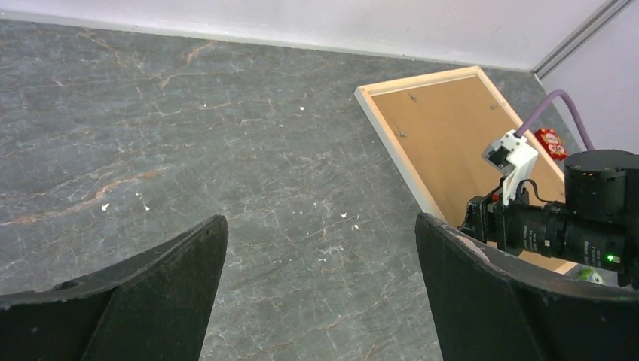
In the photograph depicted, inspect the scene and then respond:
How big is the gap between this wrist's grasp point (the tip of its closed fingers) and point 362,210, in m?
0.354

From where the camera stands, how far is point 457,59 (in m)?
0.751

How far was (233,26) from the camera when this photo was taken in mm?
593

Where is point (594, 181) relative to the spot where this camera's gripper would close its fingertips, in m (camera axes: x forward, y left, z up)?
(0.153, -0.255, 0.019)

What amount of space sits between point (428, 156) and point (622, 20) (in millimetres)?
542

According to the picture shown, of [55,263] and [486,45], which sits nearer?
[55,263]

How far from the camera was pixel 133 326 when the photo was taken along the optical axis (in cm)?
7.5

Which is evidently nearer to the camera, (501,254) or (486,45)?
(501,254)

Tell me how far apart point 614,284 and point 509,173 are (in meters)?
0.375

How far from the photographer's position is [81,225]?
15.21 inches

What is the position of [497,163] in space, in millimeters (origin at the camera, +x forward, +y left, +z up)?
(378, -202, 21)

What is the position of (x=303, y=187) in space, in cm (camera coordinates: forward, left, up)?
(48.9, 3.2, -0.9)

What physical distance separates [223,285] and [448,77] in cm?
61.3

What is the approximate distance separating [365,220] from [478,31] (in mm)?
521

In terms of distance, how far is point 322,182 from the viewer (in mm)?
503

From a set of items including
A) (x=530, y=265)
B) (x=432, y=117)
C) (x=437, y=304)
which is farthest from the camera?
(x=432, y=117)

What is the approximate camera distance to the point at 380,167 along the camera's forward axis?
54.8 cm

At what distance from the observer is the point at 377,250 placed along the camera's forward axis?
0.475 meters

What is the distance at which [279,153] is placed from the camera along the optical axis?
50.6 centimetres

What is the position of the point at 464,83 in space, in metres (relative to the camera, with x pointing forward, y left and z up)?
(0.714, -0.308, 0.216)

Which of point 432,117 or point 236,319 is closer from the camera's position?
point 236,319

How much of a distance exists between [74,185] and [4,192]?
0.068 meters

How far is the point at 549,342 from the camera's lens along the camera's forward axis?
0.062 m

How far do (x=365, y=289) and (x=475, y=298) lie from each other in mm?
370

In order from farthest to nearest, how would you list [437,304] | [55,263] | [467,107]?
[467,107] → [55,263] → [437,304]

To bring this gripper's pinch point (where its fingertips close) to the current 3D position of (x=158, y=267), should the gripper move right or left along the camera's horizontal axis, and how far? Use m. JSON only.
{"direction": "left", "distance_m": 0.043}

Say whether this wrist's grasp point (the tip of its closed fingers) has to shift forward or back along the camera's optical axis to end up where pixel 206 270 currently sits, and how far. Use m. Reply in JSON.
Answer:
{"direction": "back", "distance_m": 0.029}
